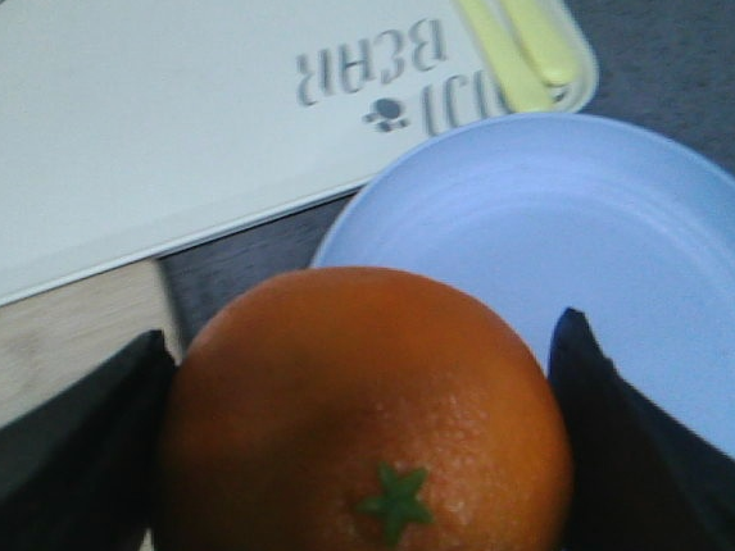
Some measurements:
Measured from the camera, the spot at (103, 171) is 10.9 inches away.
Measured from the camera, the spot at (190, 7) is 12.4 inches away.
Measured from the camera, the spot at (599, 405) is 3.8 inches away.
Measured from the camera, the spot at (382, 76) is 12.2 inches away.
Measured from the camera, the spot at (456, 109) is 12.1 inches away.
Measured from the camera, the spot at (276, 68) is 12.1 inches away.
